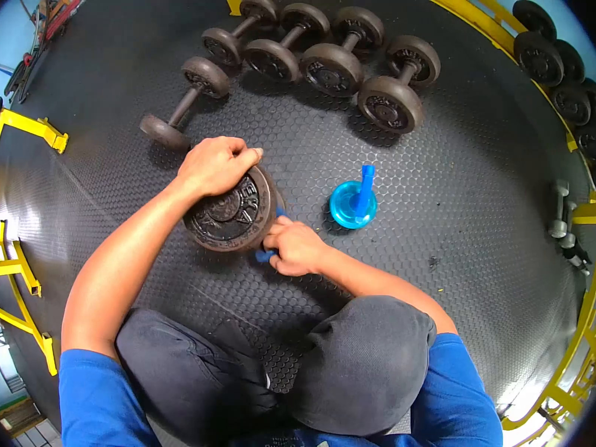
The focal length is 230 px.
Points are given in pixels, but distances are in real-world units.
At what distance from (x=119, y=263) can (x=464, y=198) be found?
70.3 centimetres

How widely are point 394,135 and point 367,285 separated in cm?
37.7

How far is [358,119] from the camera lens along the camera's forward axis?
0.514 meters

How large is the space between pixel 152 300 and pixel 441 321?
68.0 centimetres

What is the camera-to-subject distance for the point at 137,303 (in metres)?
0.548

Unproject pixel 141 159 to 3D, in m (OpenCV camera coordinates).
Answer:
(-0.458, -0.187, 0.544)

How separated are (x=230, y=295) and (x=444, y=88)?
33.04 inches

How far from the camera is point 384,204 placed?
503mm

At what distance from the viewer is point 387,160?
0.504 meters

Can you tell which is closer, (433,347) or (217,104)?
(433,347)

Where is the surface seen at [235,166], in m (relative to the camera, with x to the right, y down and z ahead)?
(-0.077, -0.071, 0.271)

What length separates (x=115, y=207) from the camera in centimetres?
54.5

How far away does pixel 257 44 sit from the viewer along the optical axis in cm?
40.0

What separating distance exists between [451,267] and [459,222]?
0.384 feet

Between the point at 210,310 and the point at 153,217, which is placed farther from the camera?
the point at 210,310

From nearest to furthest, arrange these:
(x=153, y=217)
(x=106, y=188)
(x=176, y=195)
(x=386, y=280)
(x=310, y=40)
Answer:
(x=153, y=217)
(x=176, y=195)
(x=386, y=280)
(x=310, y=40)
(x=106, y=188)

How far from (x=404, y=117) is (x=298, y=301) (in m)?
0.469

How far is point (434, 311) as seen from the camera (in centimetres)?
28.9

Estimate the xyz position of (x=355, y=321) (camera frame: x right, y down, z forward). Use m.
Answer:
(0.054, 0.090, 0.193)

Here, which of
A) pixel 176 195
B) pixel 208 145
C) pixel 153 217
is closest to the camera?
pixel 153 217

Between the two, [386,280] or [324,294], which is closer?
[386,280]

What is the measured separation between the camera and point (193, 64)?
0.393 meters

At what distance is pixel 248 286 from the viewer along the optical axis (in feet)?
1.707
